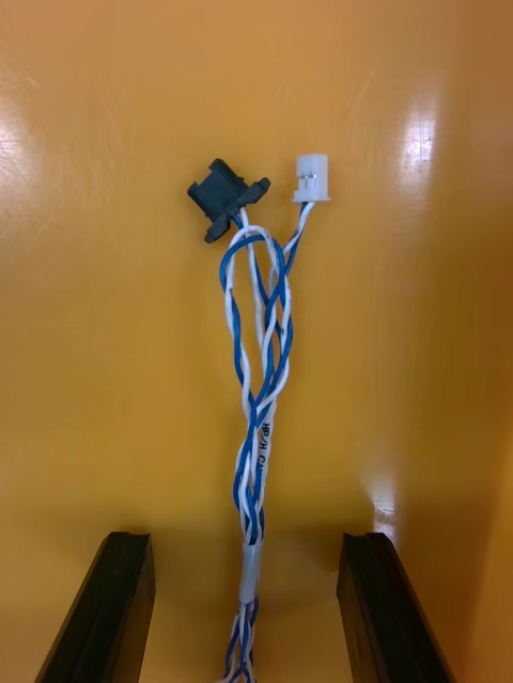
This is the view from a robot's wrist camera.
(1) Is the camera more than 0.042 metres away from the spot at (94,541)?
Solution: yes
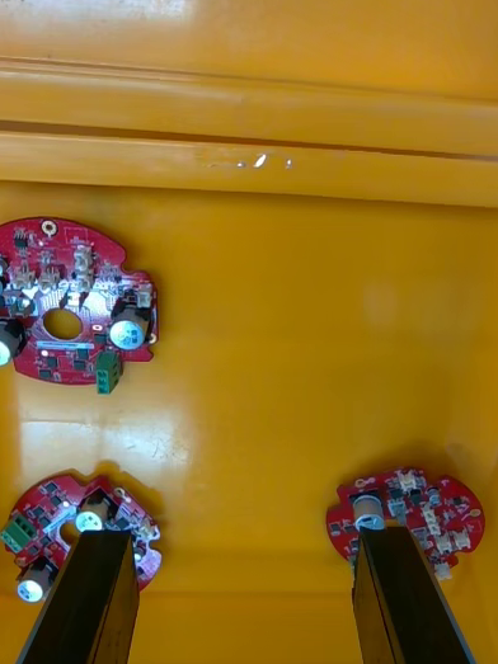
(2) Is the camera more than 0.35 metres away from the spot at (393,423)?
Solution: no
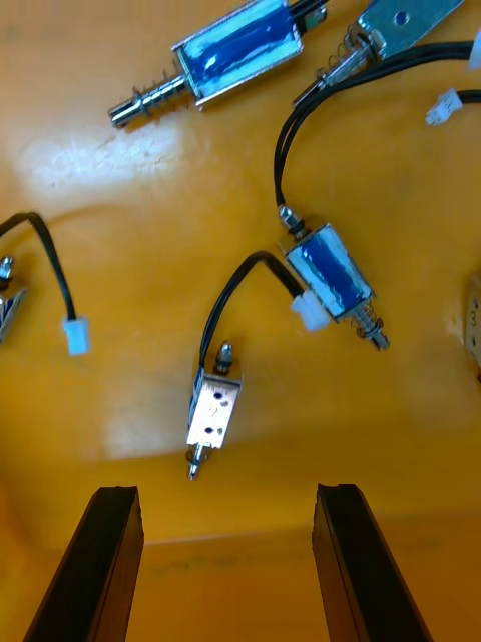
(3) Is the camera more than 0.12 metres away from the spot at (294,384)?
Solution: yes
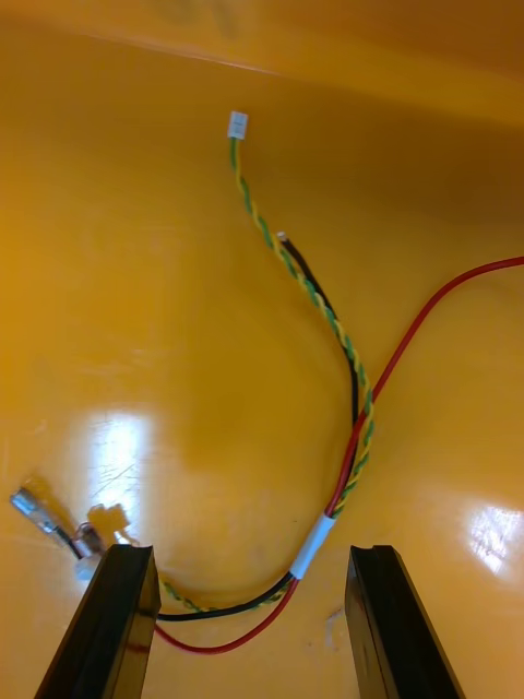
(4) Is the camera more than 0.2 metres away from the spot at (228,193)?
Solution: no
